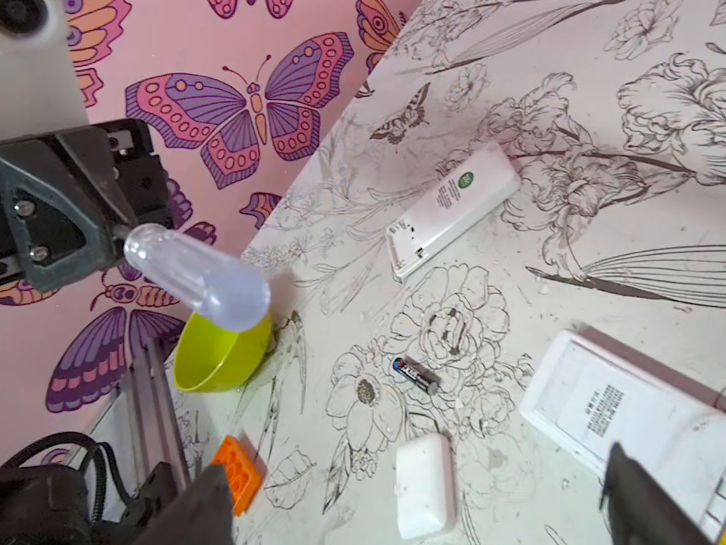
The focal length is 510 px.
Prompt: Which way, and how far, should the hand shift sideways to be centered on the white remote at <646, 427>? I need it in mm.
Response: Right by 115 millimetres

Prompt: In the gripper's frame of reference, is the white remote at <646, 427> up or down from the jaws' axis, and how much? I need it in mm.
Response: Down by 119 millimetres

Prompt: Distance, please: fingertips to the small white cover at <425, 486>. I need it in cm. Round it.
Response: Approximately 25 centimetres

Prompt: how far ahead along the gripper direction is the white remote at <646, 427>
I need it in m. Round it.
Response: Approximately 0.12 metres

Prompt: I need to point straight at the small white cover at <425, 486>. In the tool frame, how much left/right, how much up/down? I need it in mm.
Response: Right by 8 millimetres, down by 202 millimetres

